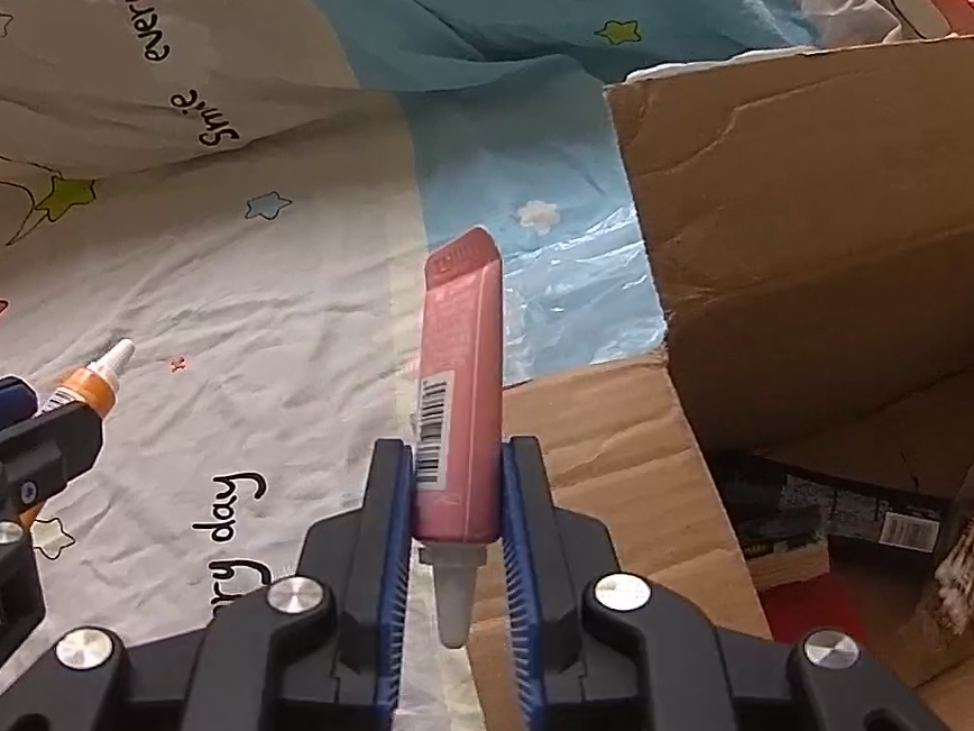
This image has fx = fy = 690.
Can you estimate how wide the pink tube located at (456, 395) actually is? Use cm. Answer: 1.6 cm
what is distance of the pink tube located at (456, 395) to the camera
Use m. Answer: 0.118 m
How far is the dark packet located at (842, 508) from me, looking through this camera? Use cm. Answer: 27.7 cm
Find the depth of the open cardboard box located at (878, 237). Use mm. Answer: 216 mm
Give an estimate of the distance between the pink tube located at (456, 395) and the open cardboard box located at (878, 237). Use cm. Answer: 18.6 cm
